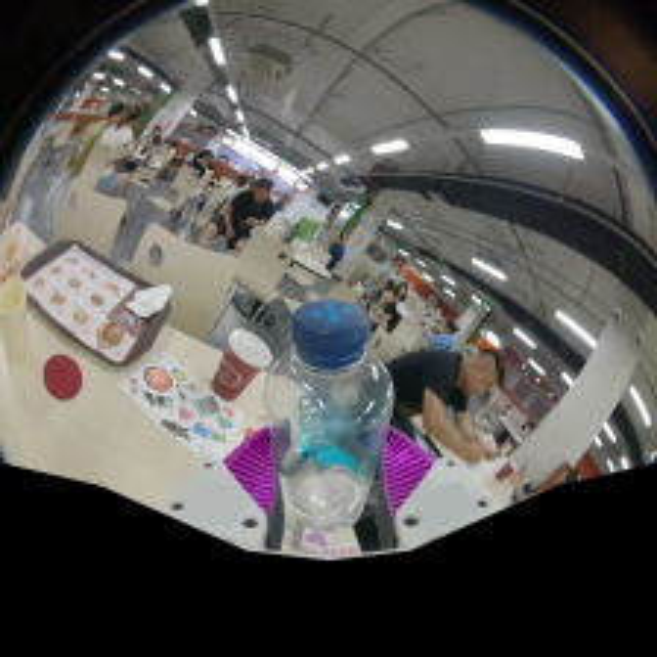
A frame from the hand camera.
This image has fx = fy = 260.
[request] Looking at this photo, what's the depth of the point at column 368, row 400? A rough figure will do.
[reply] 0.1 m.
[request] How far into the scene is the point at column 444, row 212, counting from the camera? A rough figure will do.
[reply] 5.5 m.
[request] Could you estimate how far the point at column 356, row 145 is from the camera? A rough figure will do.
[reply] 5.2 m.
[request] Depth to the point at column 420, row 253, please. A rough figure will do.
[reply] 8.5 m.
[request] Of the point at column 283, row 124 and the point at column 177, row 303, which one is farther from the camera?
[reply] The point at column 283, row 124.
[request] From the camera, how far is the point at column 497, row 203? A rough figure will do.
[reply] 2.7 m.
